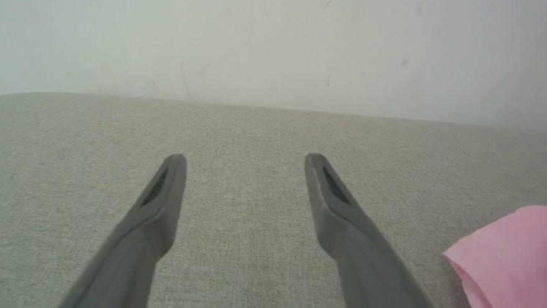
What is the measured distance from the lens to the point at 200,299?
0.19 metres

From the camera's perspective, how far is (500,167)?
337 millimetres

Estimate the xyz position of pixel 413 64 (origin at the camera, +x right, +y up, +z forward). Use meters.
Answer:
(0.246, 0.157, 0.535)

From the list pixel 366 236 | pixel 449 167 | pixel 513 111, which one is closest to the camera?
pixel 366 236

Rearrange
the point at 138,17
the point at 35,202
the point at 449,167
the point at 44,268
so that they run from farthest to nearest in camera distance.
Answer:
the point at 138,17
the point at 449,167
the point at 35,202
the point at 44,268

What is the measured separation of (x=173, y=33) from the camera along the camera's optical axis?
1.626 ft

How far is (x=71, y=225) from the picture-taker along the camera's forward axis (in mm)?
224

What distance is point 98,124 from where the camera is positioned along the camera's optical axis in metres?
0.34

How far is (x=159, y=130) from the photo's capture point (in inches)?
13.37

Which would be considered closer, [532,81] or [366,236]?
[366,236]

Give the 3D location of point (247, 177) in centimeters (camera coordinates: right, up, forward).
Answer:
(-2.4, -2.1, 28.2)

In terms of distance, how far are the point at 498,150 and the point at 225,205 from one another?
0.33 meters

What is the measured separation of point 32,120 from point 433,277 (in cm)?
42.6

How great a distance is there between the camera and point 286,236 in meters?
0.23

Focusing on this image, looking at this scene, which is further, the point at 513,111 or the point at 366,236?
the point at 513,111

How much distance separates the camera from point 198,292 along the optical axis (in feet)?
0.64

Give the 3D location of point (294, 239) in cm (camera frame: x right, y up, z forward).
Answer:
(1.5, -6.1, 23.1)

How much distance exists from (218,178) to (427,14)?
0.43 meters

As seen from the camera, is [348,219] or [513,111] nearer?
[348,219]

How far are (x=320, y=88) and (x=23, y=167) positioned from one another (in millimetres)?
451

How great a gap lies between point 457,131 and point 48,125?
0.50 metres

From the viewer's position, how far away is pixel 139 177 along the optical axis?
270 millimetres

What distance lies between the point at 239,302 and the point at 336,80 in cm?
44.5
